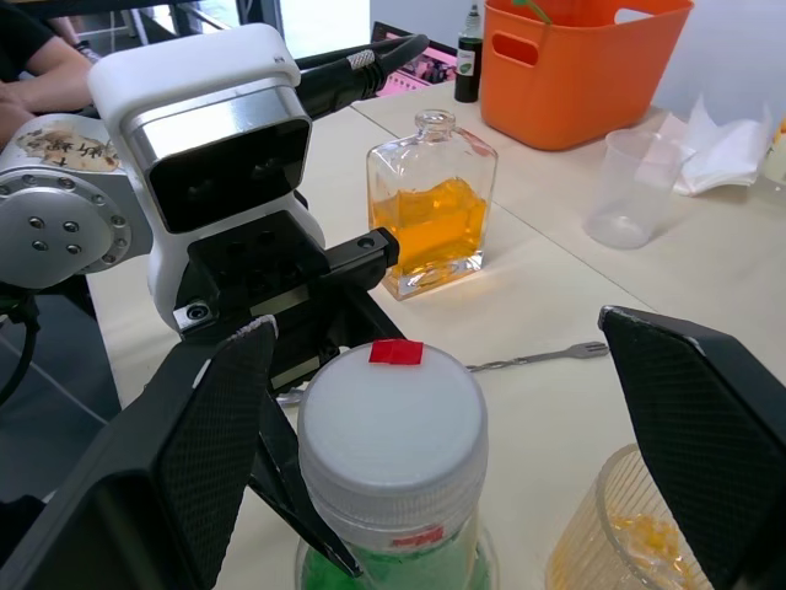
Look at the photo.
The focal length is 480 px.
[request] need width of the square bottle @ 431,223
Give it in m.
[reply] 0.100 meters
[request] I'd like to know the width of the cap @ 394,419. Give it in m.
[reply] 0.034 meters
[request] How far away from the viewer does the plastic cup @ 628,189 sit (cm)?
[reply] 43.0 centimeters
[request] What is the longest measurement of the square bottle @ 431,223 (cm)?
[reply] 14.5 centimeters
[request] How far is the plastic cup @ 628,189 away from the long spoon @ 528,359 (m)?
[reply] 0.194 meters
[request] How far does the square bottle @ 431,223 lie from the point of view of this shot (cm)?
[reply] 37.9 centimeters
